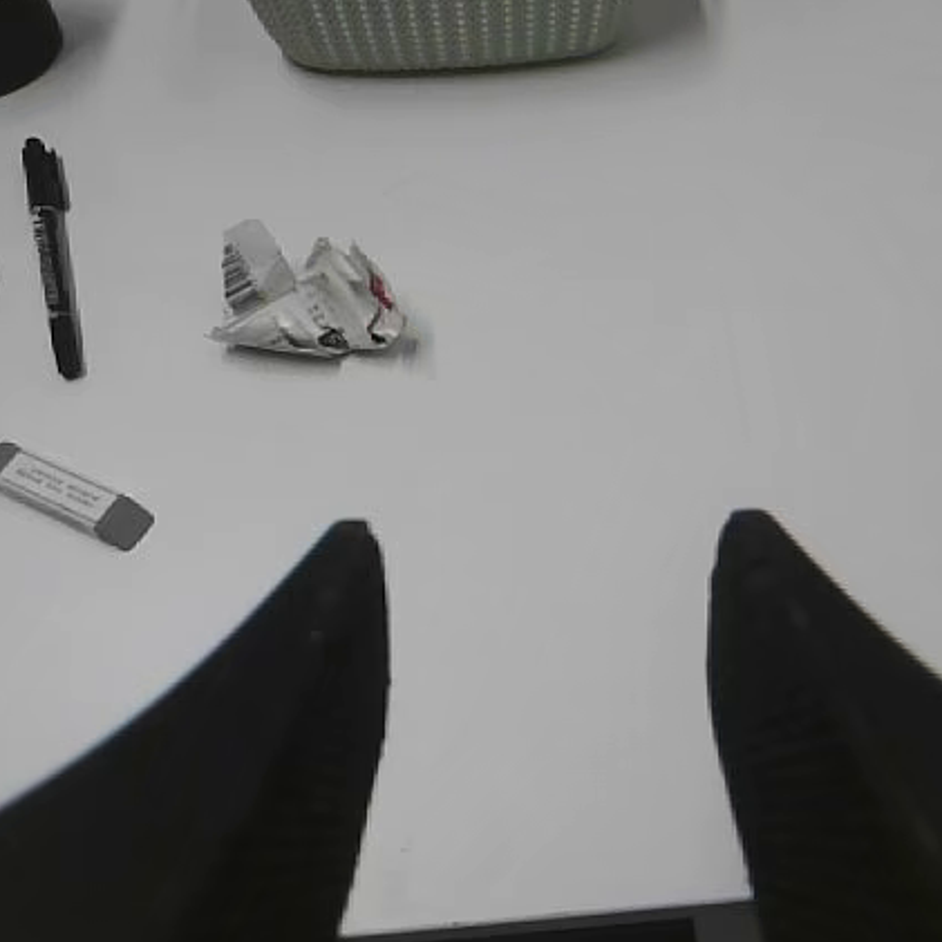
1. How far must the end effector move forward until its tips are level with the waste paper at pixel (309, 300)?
28.4 cm.
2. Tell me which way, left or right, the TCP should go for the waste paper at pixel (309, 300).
Left.
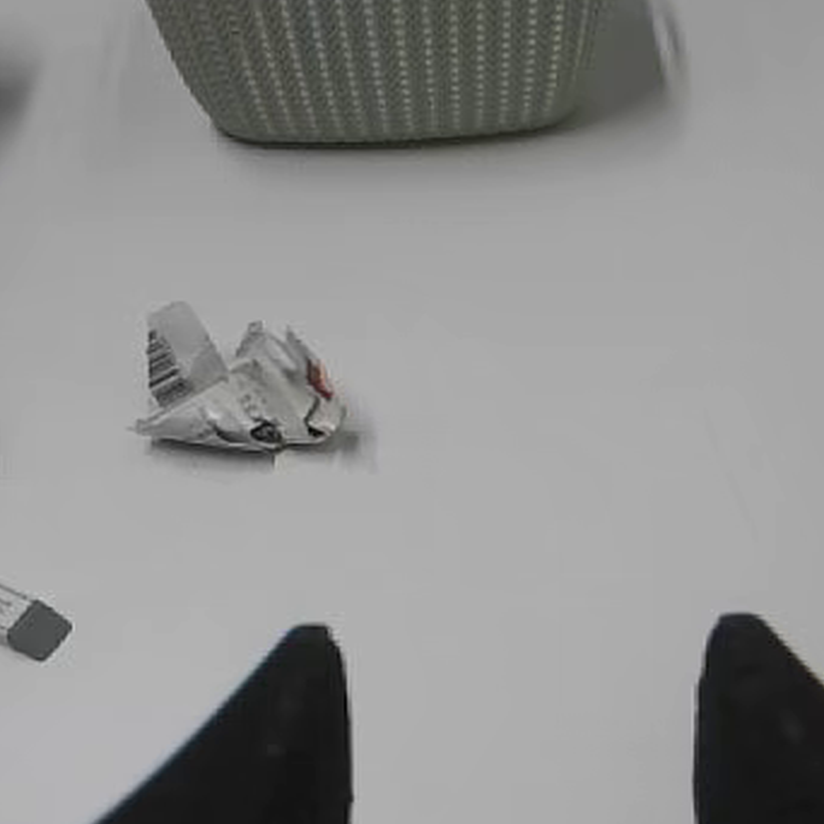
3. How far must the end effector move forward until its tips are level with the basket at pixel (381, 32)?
39.1 cm.
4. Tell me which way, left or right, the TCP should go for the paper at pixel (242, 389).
Left.
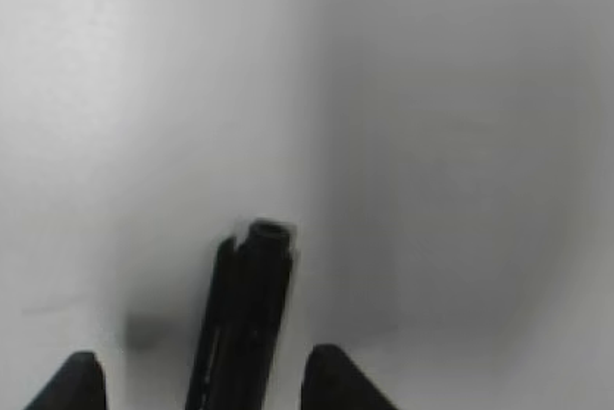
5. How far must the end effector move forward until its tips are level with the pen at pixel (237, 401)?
0.8 cm.
